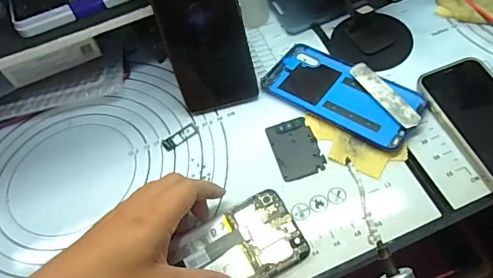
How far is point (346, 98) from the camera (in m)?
0.45
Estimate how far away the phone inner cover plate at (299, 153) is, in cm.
42.9
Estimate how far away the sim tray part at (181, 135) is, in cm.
44.7
